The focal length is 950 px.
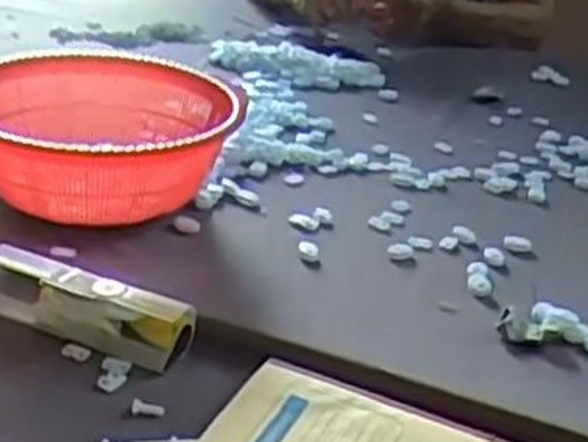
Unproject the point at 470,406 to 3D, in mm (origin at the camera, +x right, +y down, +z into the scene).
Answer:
(115, 121, 619)

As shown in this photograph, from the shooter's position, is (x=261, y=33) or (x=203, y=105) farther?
(x=261, y=33)

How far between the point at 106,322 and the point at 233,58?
65.9cm

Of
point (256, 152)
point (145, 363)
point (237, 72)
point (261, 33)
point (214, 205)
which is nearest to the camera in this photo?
point (145, 363)

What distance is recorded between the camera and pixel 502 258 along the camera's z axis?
2.641 feet

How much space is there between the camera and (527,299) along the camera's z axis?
2.375ft

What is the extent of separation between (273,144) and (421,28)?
496mm

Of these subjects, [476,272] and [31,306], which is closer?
[31,306]

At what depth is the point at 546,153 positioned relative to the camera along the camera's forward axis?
1058mm

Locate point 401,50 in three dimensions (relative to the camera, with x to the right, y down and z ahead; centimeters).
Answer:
(15.0, -23.7, 133.2)

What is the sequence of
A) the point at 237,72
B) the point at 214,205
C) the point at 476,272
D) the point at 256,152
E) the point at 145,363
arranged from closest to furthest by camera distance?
the point at 145,363, the point at 476,272, the point at 214,205, the point at 256,152, the point at 237,72

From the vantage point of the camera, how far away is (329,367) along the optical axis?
0.629 meters

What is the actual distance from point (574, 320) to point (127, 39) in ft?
2.599

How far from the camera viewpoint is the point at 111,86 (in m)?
0.882

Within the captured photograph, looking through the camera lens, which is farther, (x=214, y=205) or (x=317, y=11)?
(x=317, y=11)

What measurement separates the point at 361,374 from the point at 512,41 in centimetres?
100.3

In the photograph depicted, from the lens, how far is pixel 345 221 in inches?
32.75

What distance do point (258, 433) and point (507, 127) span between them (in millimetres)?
669

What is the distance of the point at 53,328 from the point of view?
0.652 meters

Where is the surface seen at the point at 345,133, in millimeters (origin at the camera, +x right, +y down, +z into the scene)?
(55, -93, 1020)

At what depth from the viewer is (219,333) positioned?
2.147ft

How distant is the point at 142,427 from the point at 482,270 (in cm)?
32.2

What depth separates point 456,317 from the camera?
71.0cm
